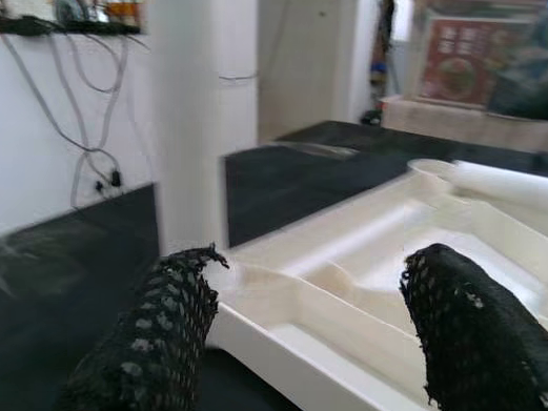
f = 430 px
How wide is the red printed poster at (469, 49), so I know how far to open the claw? roughly 6.6 inches
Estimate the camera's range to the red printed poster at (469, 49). roughly 36.0 inches
